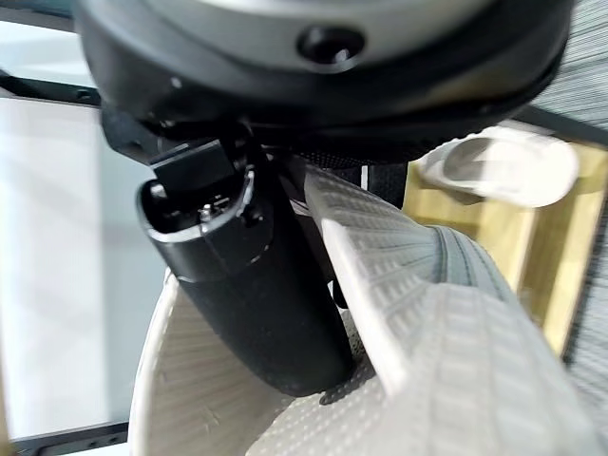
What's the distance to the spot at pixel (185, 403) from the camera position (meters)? Roughly 0.089 meters.
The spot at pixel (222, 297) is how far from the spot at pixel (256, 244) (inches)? Roughly 0.6 inches.
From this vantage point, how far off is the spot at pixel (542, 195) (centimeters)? Roughly 37.1 centimeters.
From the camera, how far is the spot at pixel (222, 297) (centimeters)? Roughly 6.5 centimeters.
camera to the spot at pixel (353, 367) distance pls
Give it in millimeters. Roughly 86 millimeters.
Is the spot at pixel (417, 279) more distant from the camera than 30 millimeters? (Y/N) Y.
